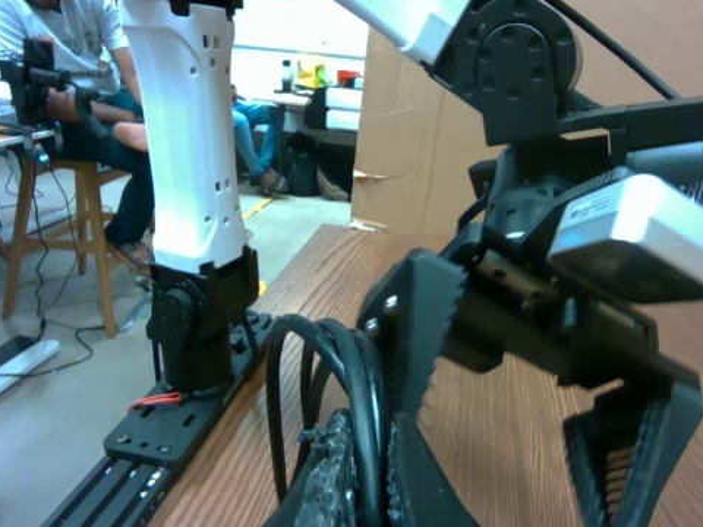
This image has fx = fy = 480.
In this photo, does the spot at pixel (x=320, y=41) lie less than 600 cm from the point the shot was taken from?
Yes
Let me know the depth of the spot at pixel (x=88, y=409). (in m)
About 1.578 m
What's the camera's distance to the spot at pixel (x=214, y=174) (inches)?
About 14.8 in
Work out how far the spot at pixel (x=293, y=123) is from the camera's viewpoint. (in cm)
About 365.4 cm
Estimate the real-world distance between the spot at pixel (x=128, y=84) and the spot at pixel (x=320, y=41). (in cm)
About 258.0 cm
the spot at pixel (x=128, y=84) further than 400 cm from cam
No
